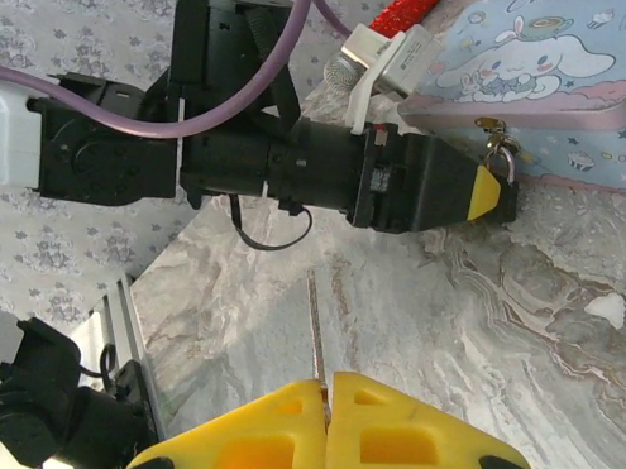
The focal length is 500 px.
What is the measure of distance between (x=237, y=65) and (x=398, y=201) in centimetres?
12.3

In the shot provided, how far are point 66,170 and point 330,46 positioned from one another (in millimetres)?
567

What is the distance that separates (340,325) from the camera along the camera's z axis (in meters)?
0.390

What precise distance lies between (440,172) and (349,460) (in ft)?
0.809

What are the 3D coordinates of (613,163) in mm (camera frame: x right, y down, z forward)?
(175, -41, 282)

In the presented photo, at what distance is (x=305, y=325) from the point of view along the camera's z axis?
415 millimetres

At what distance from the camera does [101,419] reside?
0.431 metres

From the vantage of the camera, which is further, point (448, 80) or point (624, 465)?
point (448, 80)

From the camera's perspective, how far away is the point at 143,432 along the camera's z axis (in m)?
0.456

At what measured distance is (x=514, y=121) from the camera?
0.997ft

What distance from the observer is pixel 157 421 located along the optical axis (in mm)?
467

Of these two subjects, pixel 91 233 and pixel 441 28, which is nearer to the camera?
pixel 441 28

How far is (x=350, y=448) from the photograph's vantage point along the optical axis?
0.068 meters

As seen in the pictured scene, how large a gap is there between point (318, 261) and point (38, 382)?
24.4 centimetres

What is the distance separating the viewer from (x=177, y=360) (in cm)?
50.7

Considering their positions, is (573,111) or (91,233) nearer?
(573,111)

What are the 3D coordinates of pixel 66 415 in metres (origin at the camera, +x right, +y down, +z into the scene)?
(-0.197, 0.144, 0.399)
